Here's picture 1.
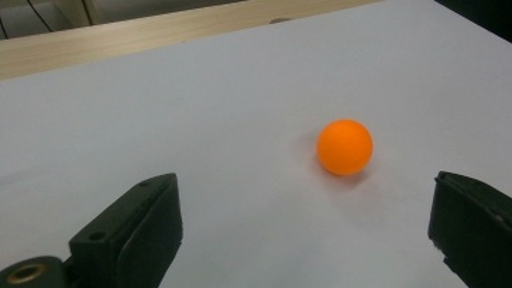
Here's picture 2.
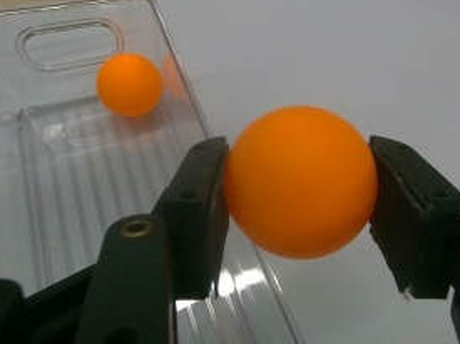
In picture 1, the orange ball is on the right.
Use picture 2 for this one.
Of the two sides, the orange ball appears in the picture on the left.
